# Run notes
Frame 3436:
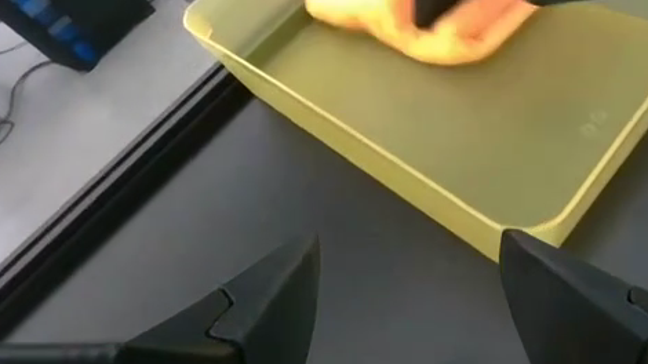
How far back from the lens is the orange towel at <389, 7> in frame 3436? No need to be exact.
28 cm.
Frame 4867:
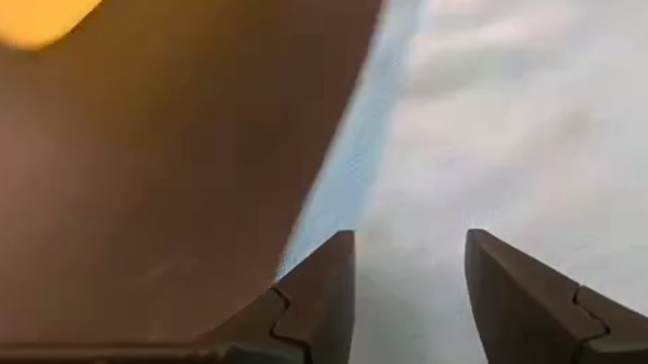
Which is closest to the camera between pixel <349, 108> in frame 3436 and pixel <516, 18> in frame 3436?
Pixel <516, 18> in frame 3436.
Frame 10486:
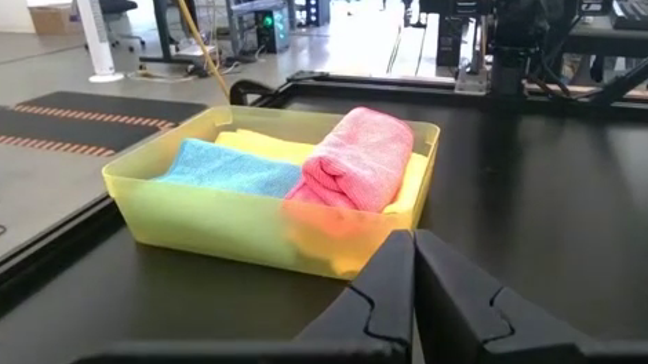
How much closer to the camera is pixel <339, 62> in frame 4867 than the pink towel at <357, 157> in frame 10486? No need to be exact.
16 cm.
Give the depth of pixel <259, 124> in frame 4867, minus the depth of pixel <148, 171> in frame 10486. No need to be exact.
-23 cm.
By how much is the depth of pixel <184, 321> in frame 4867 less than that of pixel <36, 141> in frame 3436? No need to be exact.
201 cm.
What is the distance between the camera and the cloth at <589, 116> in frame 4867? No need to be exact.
15 cm.
